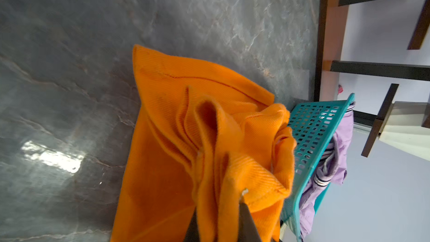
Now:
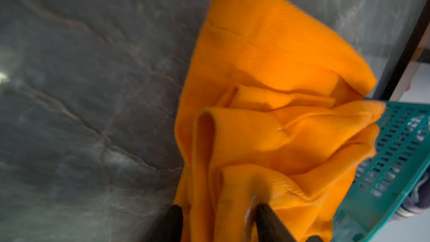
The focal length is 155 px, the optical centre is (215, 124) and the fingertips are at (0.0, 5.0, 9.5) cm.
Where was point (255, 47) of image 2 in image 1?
[169, 76]
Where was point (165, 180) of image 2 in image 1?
[118, 174]
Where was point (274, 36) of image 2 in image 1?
[176, 69]
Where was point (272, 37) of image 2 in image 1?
[175, 69]
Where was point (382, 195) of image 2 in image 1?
[302, 171]
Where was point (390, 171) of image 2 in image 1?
[308, 153]
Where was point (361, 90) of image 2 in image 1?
[264, 101]
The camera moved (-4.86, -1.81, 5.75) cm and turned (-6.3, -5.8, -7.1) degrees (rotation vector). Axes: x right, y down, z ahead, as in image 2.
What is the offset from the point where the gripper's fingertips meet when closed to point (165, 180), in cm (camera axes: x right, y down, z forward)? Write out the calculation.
Same point in image 1: (118, 174)
Lens distortion: small
Corrected for the turn = (118, 174) rotated by (6.3, 5.8, 7.1) degrees = (137, 143)
Disparity in y = 143 − 180 = -37 px
Pixels from centre = 143 − 124 = 19 px
Depth = (focal length × move down − pixels from centre × move ahead) ÷ disparity = (155 × (-1.81) − 19 × 5.75) ÷ (-37) = (-280.55 − 109.25) ÷ (-37) = -389.8 ÷ (-37) = 10.5 cm
Right of the camera ≈ -3.4 cm
Down from the camera ≈ 3.6 cm
Offset = (right, down, depth) − fingertips = (-3.4, 3.6, 10.5) − (0.0, 5.0, 9.5) = (-3.4, -1.4, 1.0) cm
If I closed now, would that point be between the fingertips? no
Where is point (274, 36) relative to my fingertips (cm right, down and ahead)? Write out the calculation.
Same point in image 1: (176, 69)
Lens distortion: small
Corrected for the turn = (176, 69) rotated by (6.3, 5.8, 7.1) degrees = (199, 47)
Disparity in x = 199 − 274 = -75 px
Pixels from centre = 199 − 215 = -16 px
Depth = (focal length × move right − pixels from centre × move ahead) ÷ disparity = (155 × (-4.86) − (-16) × 5.75) ÷ (-75) = (-753.3 − (-92)) ÷ (-75) = -661.3 ÷ (-75) = 8.8 cm
Right of the camera ≈ 3.4 cm
Down from the camera ≈ -4.7 cm
Offset = (right, down, depth) − fingertips = (3.4, -4.7, 8.8) − (0.0, 5.0, 9.5) = (3.4, -9.7, -0.7) cm
If I closed now, would that point be between the fingertips? no
